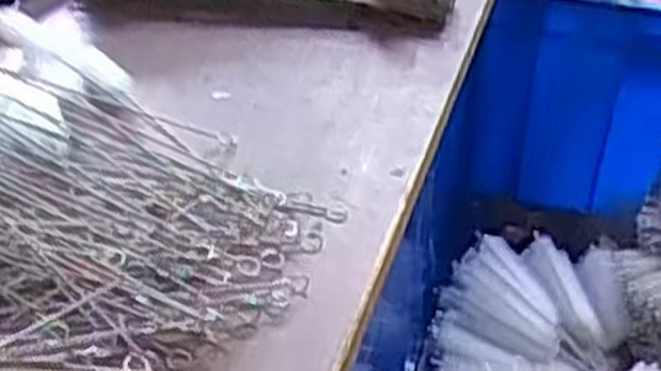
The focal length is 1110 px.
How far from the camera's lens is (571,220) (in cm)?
105.3

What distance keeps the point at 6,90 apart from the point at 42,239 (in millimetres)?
98

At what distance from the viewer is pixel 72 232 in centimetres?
47.6

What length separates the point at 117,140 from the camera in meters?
0.537

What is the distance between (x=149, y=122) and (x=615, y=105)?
0.616 meters

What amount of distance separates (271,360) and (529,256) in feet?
1.677

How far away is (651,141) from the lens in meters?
1.112

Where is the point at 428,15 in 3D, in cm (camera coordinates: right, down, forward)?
(5.8, -10.1, 65.9)

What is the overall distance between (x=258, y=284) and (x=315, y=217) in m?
0.055

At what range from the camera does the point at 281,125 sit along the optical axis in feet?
1.895

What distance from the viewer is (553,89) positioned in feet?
3.469

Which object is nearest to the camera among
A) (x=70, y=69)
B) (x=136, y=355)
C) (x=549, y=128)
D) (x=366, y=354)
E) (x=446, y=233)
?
(x=136, y=355)

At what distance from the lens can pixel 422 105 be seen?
593 millimetres

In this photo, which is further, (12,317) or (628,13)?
(628,13)

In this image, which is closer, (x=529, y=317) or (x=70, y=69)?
(x=70, y=69)

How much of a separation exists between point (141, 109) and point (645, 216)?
0.532 m

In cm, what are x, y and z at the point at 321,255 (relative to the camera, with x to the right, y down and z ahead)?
(-0.4, 3.2, 50.7)

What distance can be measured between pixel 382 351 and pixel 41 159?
40.3cm

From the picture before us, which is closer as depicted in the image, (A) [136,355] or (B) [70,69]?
(A) [136,355]

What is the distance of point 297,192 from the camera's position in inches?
20.95

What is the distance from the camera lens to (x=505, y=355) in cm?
82.8

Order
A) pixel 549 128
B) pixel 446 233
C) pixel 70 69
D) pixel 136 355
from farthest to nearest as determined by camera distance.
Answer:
pixel 549 128
pixel 446 233
pixel 70 69
pixel 136 355

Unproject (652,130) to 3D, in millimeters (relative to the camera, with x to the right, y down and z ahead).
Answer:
(320, -55, 1094)
